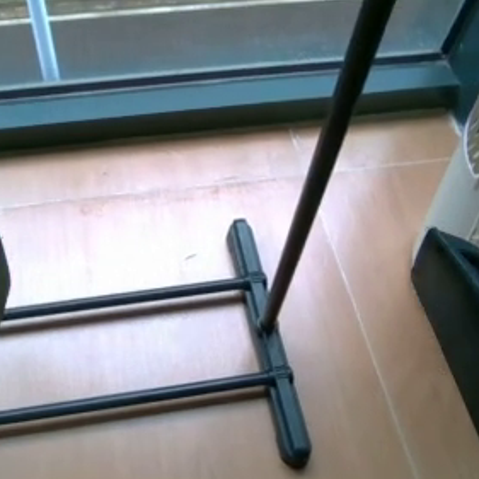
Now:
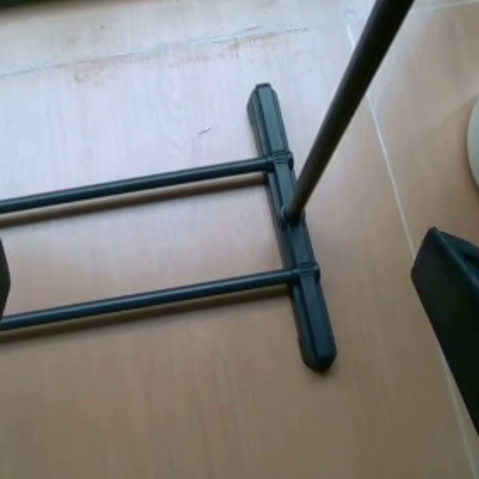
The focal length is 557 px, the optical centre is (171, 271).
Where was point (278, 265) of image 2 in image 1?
[256, 369]
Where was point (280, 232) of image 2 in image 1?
[257, 340]
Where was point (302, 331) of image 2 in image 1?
[279, 429]
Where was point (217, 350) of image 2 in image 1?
[202, 446]
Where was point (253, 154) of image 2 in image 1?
[232, 275]
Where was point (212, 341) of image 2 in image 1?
[197, 438]
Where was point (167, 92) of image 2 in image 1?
[159, 225]
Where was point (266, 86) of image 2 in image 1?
[242, 220]
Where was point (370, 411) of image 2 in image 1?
out of view
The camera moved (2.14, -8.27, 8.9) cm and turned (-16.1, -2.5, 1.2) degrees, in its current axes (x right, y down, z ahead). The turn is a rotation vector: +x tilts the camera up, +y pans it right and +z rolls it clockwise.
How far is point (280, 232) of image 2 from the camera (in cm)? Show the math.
In image 1: (257, 340)
Lens distortion: small
Without the rotation = (257, 340) rotated by (16.1, 2.5, -1.2) degrees = (283, 180)
Disparity in y = 180 - 232 = -52 px
Pixels from centre = 180 - 271 = -91 px
Depth = (focal length · move down - pixels from centre · move ahead) / disparity = (557 · (-8.27) - (-91) · 8.9) / (-52) = (-4606.39 - (-809.9)) / (-52) = -3796.49 / (-52) = 73.0 cm
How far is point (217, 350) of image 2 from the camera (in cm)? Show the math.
In image 1: (202, 446)
Lens distortion: small
Without the rotation = (202, 446) rotated by (16.1, 2.5, -1.2) degrees = (227, 283)
Disparity in y = 283 - 350 = -67 px
Pixels from centre = 283 - 271 = 12 px
Depth = (focal length · move down - pixels from centre · move ahead) / disparity = (557 · (-8.27) - 12 · 8.9) / (-67) = (-4606.39 - 106.8) / (-67) = -4713.19 / (-67) = 70.3 cm
